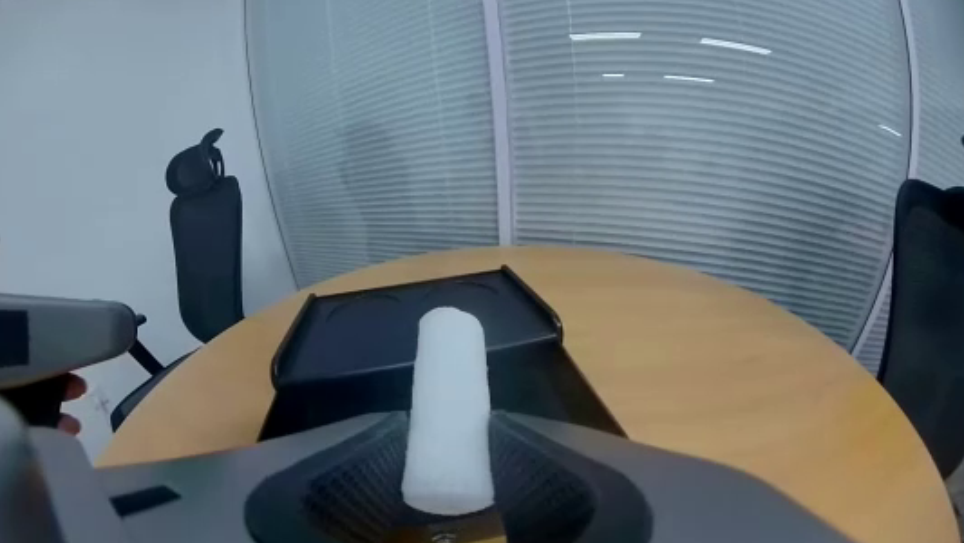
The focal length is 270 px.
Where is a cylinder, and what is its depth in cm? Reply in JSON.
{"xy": [447, 409], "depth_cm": 10.5}
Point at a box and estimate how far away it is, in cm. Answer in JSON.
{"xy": [407, 335], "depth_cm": 22.6}
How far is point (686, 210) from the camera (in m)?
0.456
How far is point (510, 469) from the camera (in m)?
0.087
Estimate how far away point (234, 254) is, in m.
0.594
